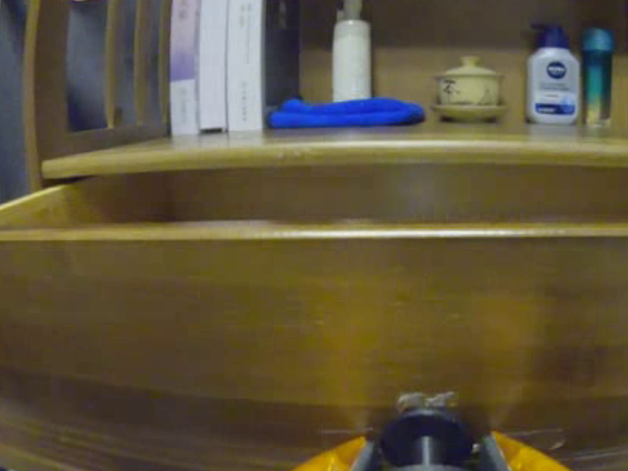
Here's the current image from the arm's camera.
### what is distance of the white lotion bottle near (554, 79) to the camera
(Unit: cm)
49.5 cm.

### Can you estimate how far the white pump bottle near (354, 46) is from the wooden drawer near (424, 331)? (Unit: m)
0.496 m.

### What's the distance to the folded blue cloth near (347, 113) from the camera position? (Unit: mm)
463 mm.

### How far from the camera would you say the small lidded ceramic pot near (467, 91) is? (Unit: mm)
490 mm.

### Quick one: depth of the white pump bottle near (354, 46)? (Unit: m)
0.535 m.

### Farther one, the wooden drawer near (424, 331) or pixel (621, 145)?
Pixel (621, 145).

